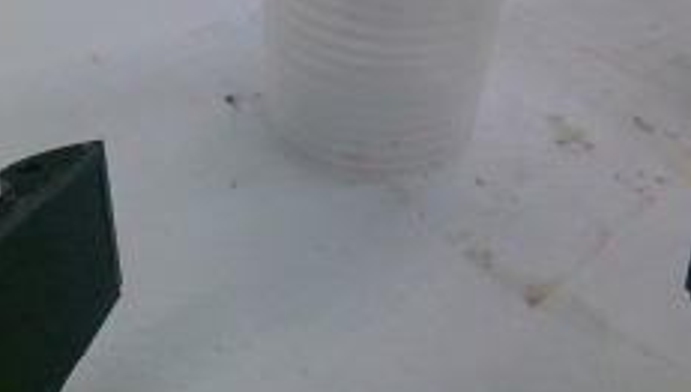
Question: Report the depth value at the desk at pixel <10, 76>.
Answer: 22.8 cm.

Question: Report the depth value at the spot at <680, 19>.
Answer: 29.8 cm.

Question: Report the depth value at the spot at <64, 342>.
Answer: 8.4 cm.

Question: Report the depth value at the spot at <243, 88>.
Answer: 23.1 cm.

